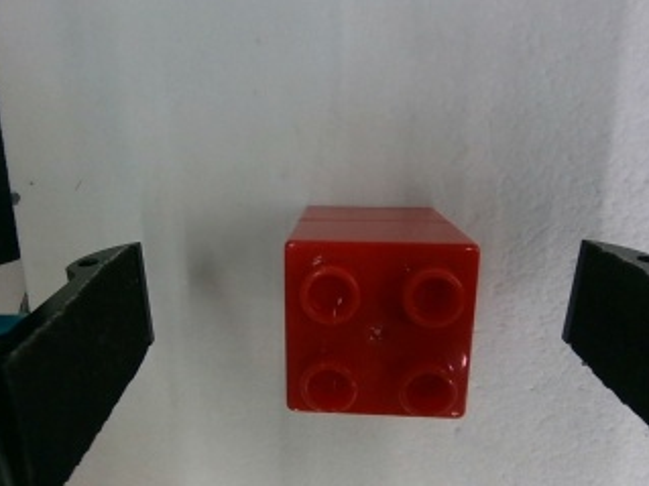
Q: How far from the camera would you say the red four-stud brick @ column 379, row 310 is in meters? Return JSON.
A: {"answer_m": 0.070}
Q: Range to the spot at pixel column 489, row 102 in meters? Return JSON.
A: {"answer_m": 0.106}
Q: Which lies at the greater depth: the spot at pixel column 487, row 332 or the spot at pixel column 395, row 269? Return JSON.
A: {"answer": "spot at pixel column 487, row 332"}
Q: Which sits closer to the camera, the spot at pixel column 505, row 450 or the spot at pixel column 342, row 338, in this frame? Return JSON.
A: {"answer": "spot at pixel column 342, row 338"}
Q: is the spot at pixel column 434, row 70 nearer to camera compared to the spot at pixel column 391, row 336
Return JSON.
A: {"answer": false}
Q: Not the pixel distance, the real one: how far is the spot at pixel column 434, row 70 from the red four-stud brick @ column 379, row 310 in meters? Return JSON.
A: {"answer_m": 0.065}
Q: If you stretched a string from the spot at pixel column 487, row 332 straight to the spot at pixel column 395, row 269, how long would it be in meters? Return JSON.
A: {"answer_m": 0.064}
